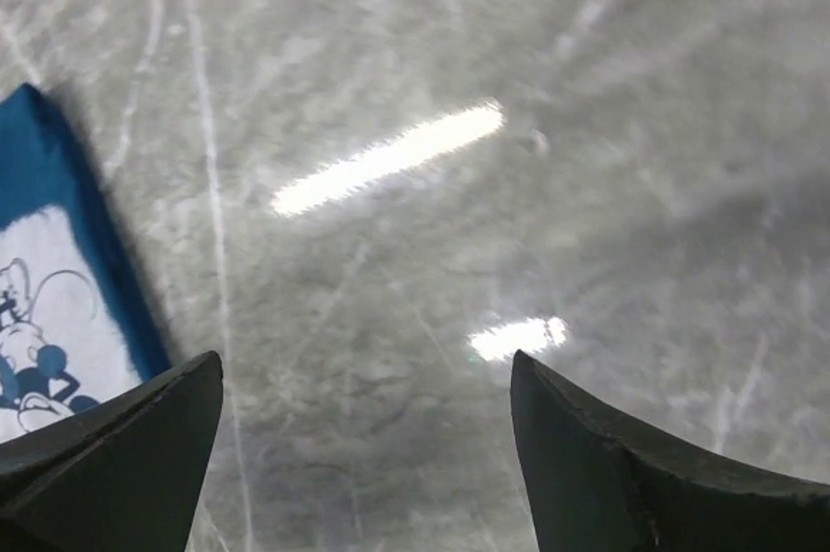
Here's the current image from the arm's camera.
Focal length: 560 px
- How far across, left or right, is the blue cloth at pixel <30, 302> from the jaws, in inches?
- left: 7.9 in
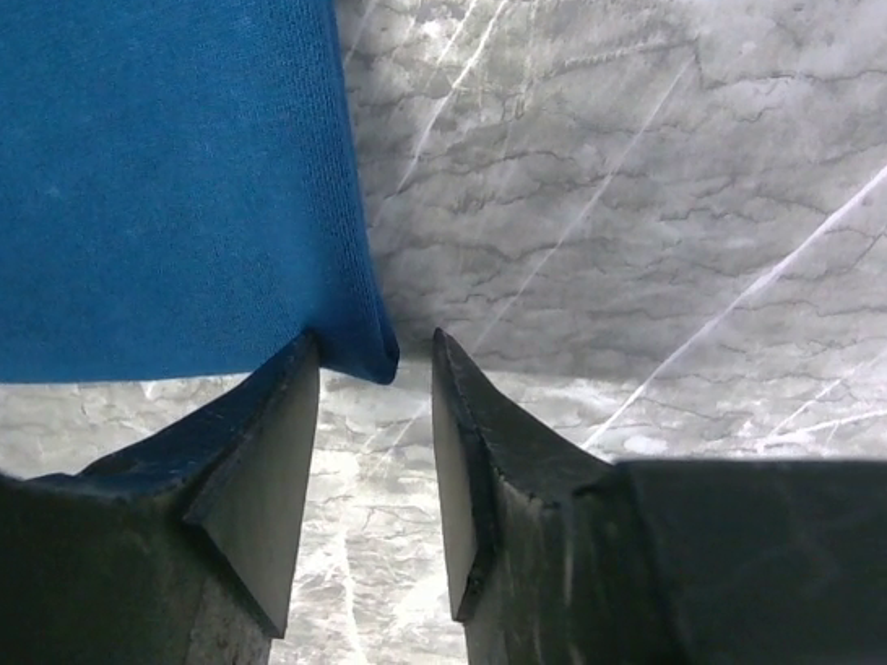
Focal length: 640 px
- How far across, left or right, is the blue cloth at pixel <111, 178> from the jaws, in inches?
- left: 2.0 in
